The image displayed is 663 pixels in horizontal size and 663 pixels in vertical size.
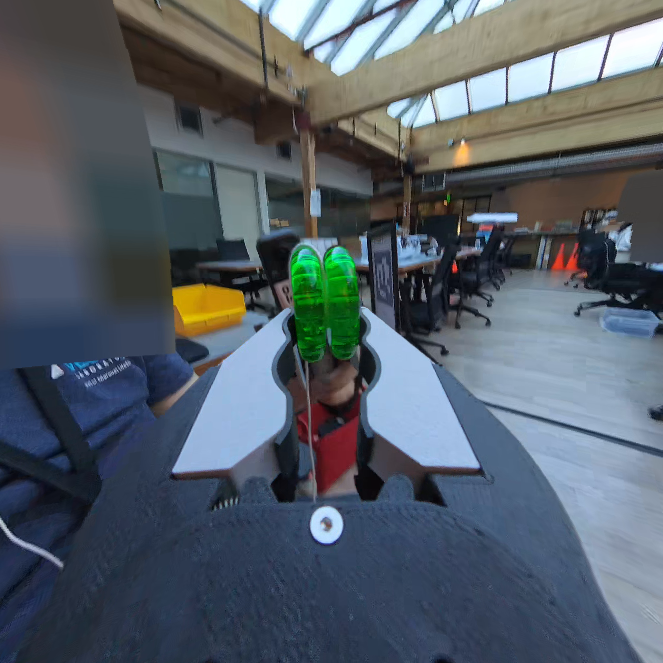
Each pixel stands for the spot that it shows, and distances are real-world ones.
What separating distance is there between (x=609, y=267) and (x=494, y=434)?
13.910ft

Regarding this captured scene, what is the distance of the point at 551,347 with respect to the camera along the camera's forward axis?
256.4cm

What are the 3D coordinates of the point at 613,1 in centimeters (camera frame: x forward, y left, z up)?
(262.2, -265.8, 310.7)

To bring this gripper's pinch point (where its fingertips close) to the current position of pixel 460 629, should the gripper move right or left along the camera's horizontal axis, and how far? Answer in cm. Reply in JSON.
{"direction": "right", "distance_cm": 2.0}

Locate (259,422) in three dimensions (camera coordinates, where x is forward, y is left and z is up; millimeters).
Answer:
(74, 19, -24)

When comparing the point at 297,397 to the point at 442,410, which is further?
the point at 297,397

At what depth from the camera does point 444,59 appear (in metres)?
3.467

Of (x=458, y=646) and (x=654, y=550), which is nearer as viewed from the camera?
(x=458, y=646)

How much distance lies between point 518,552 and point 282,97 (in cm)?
570.8

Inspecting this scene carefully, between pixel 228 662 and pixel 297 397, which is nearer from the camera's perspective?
pixel 228 662

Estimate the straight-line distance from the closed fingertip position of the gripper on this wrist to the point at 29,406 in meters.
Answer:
0.260

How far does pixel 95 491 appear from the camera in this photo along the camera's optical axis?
228 millimetres

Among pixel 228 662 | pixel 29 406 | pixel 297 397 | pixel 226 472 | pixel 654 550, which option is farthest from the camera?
pixel 654 550

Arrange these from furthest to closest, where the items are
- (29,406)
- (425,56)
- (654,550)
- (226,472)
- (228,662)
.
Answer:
1. (425,56)
2. (654,550)
3. (29,406)
4. (226,472)
5. (228,662)

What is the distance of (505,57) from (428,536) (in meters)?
4.828

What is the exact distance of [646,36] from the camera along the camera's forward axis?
14.959ft

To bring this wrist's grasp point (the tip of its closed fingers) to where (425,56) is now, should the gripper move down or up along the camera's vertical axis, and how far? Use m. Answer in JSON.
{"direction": "up", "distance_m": 3.516}

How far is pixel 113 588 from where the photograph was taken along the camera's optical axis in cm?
4.3

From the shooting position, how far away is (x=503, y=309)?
3923mm

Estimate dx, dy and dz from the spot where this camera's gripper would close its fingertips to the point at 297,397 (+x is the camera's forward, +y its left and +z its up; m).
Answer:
(0.263, 0.049, -0.113)

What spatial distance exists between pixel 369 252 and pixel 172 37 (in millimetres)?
4085

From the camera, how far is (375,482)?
0.716 metres

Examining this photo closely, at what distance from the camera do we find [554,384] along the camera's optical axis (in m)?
1.938

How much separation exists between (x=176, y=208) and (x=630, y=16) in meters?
5.783

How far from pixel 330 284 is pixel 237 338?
2.490 feet

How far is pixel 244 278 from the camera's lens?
11.695ft

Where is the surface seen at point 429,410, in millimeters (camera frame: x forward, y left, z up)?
(77, -27, -22)
